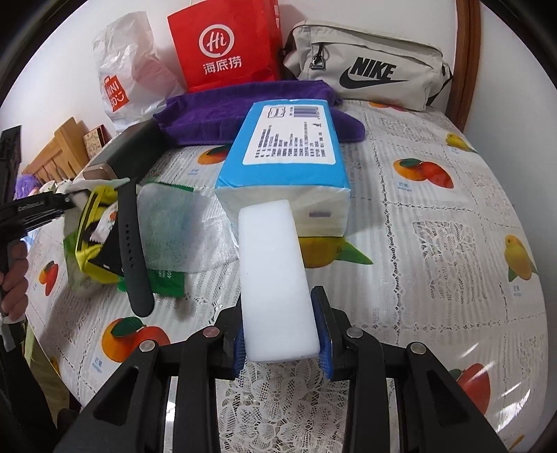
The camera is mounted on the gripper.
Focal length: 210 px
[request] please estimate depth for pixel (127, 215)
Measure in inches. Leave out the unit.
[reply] 5.5
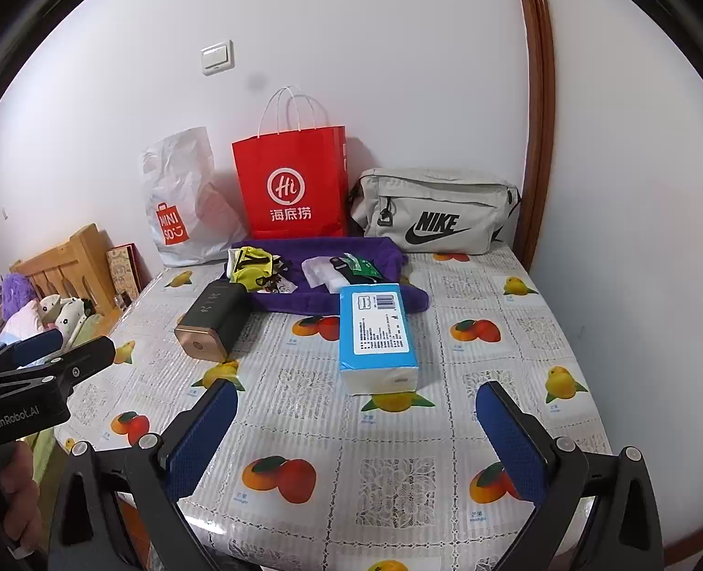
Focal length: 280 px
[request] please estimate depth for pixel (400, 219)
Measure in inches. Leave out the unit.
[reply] 23.0
